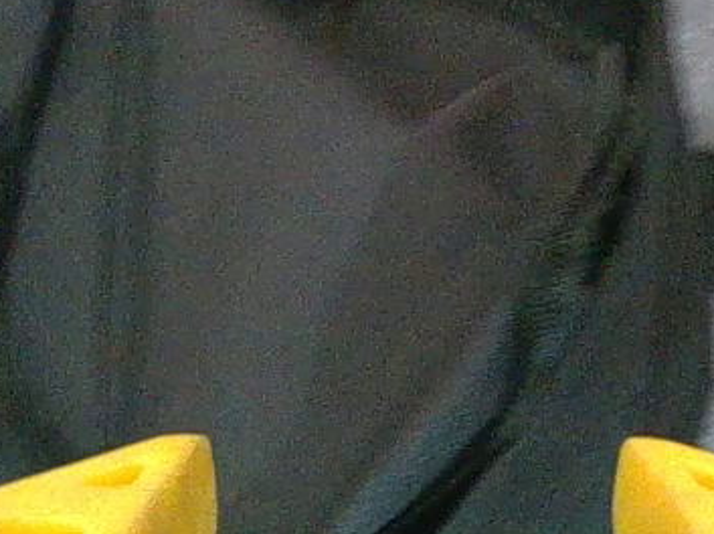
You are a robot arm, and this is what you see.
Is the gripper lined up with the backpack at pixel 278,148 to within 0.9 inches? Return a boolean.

false

